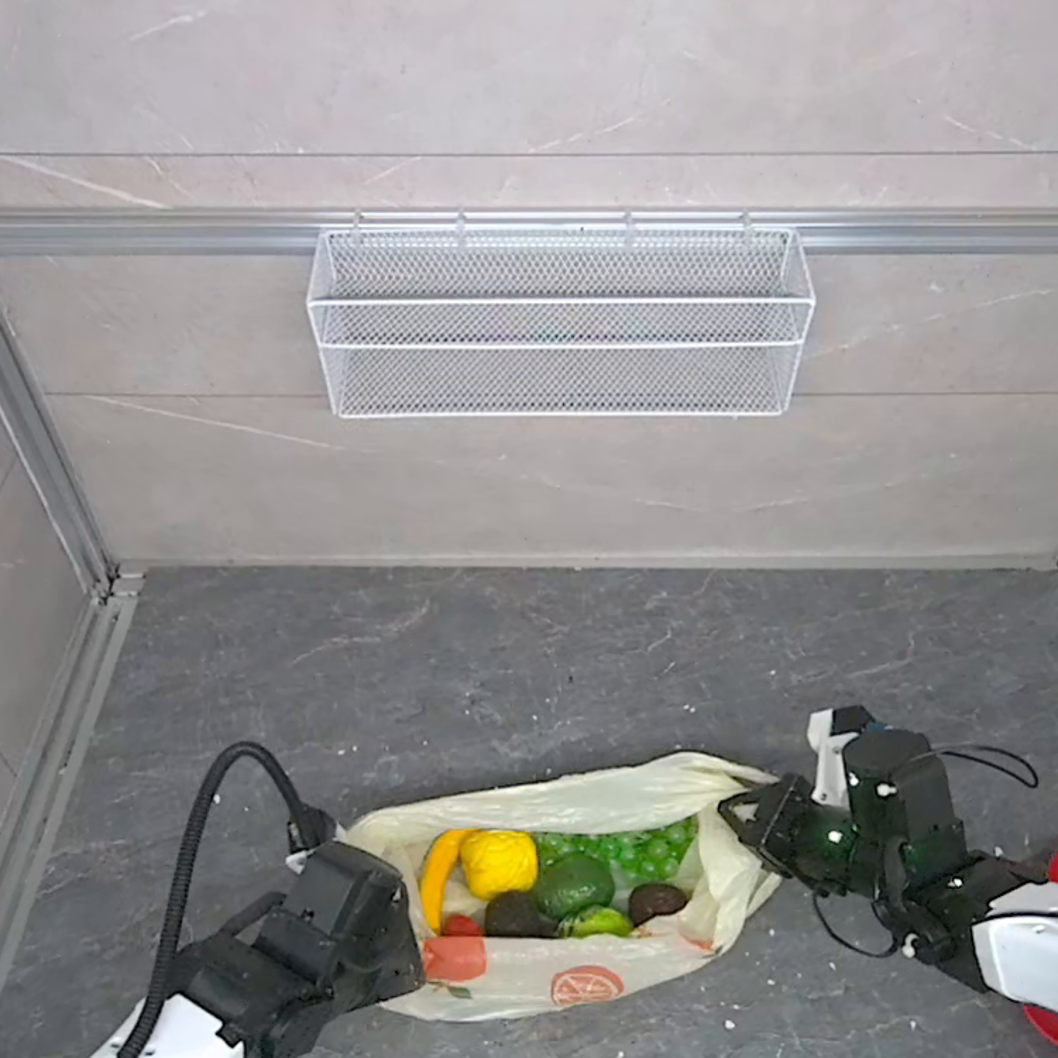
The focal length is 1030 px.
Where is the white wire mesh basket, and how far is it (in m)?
(635, 333), 0.902 m
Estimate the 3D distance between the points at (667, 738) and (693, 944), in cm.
30.8
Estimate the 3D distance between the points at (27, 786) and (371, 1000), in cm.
56.0
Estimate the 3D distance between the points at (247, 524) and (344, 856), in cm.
67.9
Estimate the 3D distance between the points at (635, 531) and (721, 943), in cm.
56.2
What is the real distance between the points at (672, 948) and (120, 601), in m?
0.802
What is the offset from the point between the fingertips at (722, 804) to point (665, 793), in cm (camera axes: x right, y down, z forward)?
-5.2, -1.2, -1.6
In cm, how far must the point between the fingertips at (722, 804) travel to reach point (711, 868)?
6.9
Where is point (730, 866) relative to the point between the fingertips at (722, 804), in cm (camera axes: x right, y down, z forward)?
-0.4, 4.2, -5.4
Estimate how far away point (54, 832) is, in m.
1.016
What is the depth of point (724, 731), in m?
1.082
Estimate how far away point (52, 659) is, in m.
1.203
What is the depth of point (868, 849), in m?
0.738
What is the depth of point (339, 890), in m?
0.638
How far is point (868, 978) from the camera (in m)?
0.913
